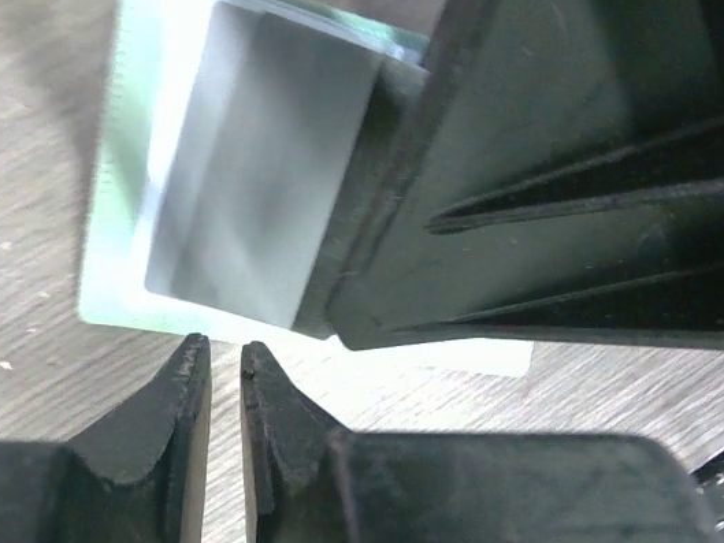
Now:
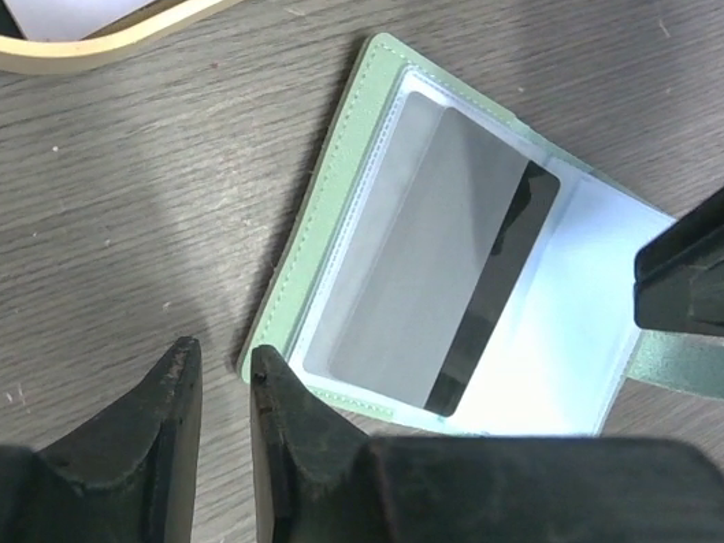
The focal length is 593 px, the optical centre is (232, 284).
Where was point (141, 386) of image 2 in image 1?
on the gripper
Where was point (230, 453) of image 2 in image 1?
[107, 375]
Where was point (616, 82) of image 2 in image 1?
out of view
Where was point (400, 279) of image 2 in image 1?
[228, 177]
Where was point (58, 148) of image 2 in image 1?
out of view
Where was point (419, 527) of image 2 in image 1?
on the gripper
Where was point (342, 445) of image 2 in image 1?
on the gripper
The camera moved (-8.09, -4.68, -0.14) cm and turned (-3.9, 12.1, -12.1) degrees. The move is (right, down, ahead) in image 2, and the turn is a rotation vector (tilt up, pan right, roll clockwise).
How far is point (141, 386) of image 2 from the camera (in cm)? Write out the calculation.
Match in image 1: it moves with the camera, so can't triangulate
Depth by eye ≈ 11.2 cm
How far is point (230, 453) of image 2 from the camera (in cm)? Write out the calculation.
Match in image 1: (107, 375)
Lens distortion: small
With the camera's turn undone = (107, 375) rotated by (3.9, -12.1, 12.1) degrees = (-43, 296)
Shift in x = -43 − 230 = -273 px
Pixels from centre = -43 − 232 = -275 px
Depth = (focal length × move right − pixels from centre × move ahead) ÷ shift = (593 × (-8.09) − (-275) × (-0.14)) ÷ (-273) = (-4797.37 − 38.5) ÷ (-273) = -4835.87 ÷ (-273) = 17.7 cm
